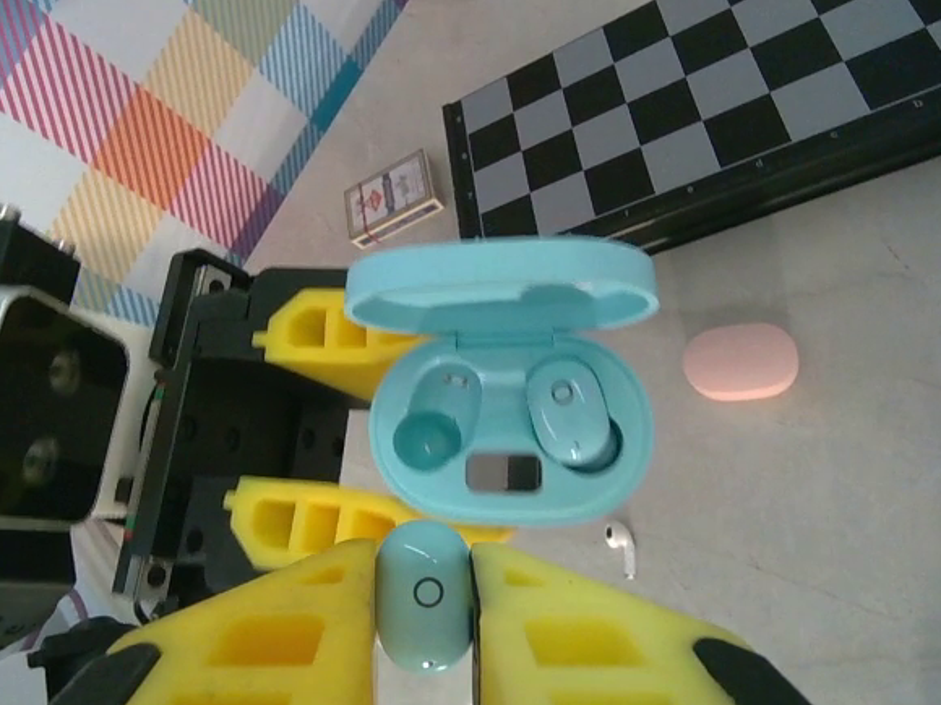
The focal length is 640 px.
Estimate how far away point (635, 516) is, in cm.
38.2
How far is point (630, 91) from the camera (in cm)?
44.1
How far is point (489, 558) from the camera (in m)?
0.082
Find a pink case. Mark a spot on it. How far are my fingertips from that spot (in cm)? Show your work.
Where the fingertips would meet: pixel (424, 576), depth ≈ 9.3 cm
Pink case: pixel (740, 362), depth ≈ 35.9 cm
Forward = object depth − fingertip depth = 35.9 − 9.3 = 26.6 cm
Right of the fingertips ≈ 18.3 cm
Down from the fingertips ≈ -2.0 cm
Distance = √(forward² + right² + down²) = √(26.6² + 18.3² + (-2.0)²) = 32.3 cm
